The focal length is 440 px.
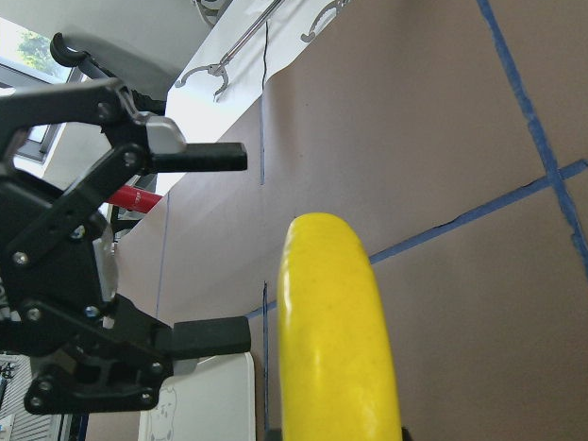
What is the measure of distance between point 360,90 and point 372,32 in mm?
82

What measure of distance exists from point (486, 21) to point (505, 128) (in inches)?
4.95

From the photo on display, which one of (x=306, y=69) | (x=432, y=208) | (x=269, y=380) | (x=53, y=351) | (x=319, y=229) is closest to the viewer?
(x=319, y=229)

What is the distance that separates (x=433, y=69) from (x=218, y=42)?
1.01m

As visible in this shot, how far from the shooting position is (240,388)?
603 millimetres

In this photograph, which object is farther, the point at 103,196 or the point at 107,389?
the point at 107,389

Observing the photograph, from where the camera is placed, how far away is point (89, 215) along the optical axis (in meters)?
0.19

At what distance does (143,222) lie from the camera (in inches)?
45.81

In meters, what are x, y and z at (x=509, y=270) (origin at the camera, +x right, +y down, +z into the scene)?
(0.172, 0.040, 0.348)

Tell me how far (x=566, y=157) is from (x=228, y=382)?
0.51m

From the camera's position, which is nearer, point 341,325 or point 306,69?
point 341,325

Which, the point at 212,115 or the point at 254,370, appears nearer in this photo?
the point at 254,370

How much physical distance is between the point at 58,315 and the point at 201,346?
0.07 m

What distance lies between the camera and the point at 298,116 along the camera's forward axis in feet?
2.20

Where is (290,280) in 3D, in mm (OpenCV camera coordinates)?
(-1, 19, 139)

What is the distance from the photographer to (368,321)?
0.13m

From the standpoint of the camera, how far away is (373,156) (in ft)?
1.68

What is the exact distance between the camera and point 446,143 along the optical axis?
1.412ft

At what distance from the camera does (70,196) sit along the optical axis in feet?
0.61

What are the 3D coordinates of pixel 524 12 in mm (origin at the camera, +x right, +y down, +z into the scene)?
(212, -191, 398)

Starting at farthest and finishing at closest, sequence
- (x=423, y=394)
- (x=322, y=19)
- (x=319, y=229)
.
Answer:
(x=322, y=19)
(x=423, y=394)
(x=319, y=229)

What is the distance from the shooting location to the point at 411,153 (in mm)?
464

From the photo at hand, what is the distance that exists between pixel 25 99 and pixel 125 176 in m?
0.05
